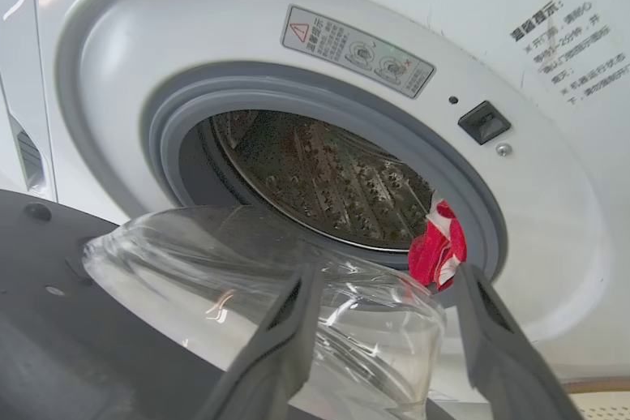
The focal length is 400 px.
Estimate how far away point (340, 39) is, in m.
0.21
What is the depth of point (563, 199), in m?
0.26
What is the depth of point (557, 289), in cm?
34.7
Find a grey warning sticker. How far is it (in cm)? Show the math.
Location: (316, 35)
Endpoints: (285, 23), (427, 81)
Size in the image = sqrt((427 - 285)^2 + (81 - 23)^2) = 153 px
Physical size: about 8.3 cm
Depth = focal length * physical size / size in the image = 400 * 8.3 / 153 = 21.7 cm
